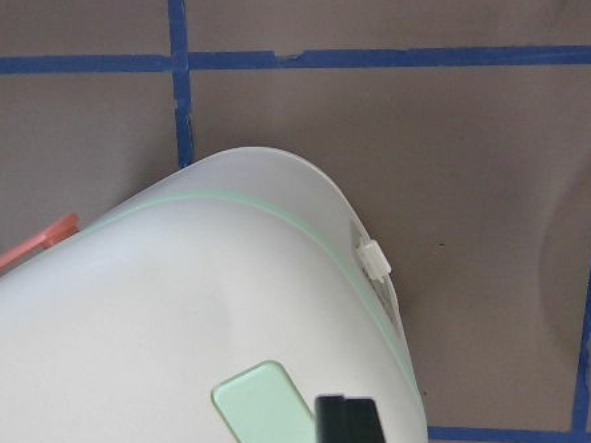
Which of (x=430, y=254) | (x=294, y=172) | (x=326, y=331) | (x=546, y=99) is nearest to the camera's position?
(x=326, y=331)

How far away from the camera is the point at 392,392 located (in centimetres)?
21.1

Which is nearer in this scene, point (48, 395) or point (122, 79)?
point (48, 395)

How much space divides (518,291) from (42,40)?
318 millimetres

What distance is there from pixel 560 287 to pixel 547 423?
0.09 metres

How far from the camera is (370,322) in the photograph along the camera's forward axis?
0.21 m

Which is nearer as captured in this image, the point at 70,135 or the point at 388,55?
the point at 388,55

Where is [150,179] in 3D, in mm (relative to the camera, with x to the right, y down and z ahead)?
(-88, -25, 373)

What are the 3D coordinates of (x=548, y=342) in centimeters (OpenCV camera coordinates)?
(15.6, 7.4, 37.9)

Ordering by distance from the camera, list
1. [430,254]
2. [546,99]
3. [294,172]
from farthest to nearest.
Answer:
[430,254], [546,99], [294,172]

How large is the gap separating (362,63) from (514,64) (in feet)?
0.27

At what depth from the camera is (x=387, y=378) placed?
211 millimetres

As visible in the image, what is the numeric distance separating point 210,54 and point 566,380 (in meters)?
0.29

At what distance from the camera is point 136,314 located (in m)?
0.20

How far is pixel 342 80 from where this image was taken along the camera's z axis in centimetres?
34.6

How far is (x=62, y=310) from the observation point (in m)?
0.20

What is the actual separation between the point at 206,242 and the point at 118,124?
19.7 cm

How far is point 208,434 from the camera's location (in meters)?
0.20

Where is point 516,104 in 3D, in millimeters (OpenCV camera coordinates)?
(123, -65, 340)

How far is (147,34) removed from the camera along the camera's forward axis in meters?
0.35

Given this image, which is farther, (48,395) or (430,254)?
(430,254)

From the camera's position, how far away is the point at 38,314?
0.20 m

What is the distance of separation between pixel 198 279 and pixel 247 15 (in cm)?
19.8
